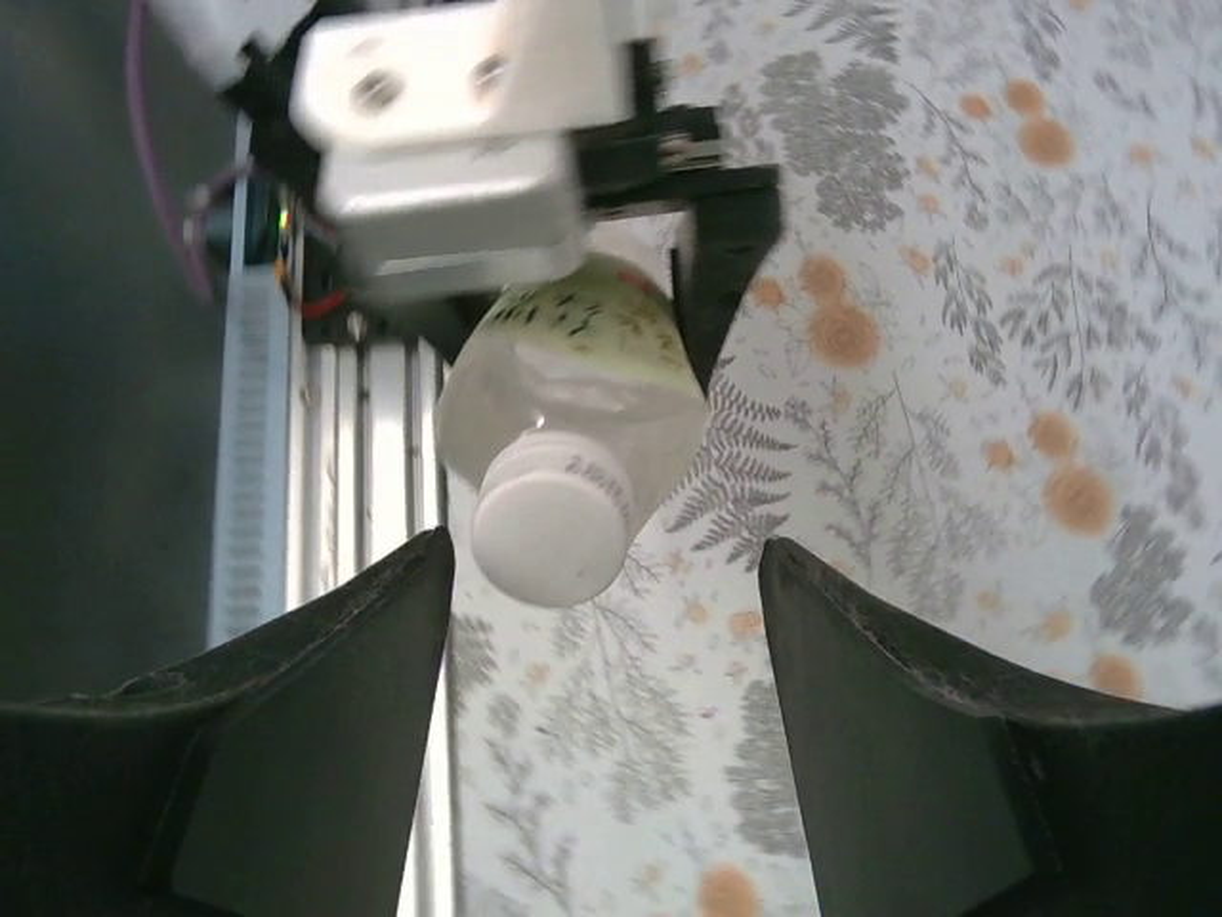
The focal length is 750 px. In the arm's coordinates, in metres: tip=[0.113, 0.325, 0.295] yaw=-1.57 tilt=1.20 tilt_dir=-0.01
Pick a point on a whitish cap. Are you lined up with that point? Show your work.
Whitish cap: pixel (550, 532)
Going straight down, the gripper lands at: (605, 552)
Gap right in the picture ≈ -0.011 m
Gap up in the picture ≈ 0.002 m
Picture right, in the arm's axes = (cos(yaw), sin(yaw)) = (cos(-1.57), sin(-1.57)) = (0.001, -1.000)
Picture up, in the arm's axes = (-sin(yaw), cos(yaw)) = (1.000, 0.001)
Move = gap right × picture right + gap up × picture up = -0.011 × (0.001, -1.000) + 0.002 × (1.000, 0.001) = (0.002, 0.011) m
Goal = tip + move = (0.113, 0.325) + (0.002, 0.011) = (0.115, 0.336) m
Length of the move = √(0.002² + 0.011²) = 0.011 m
Lined up (within 0.02 m)? 0.011 < 0.02, so yes
